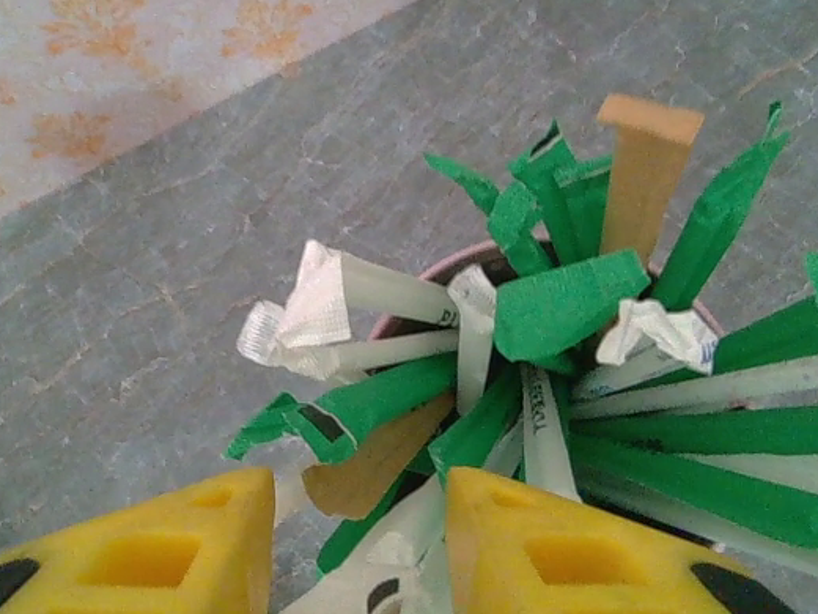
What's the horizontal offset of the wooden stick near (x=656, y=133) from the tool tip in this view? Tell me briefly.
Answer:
About 4.6 cm right, I think.
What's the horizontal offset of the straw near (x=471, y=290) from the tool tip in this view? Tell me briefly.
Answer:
About 2.3 cm right, I think.
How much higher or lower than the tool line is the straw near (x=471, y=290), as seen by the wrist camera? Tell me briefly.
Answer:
Target offset 1.0 cm up.
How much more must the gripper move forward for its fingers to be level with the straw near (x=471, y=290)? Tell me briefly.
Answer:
4.8 cm in the pointing direction.
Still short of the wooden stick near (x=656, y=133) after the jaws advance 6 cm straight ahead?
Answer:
No
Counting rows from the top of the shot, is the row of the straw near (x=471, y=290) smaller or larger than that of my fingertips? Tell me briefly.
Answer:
The row number is smaller for the straw near (x=471, y=290).
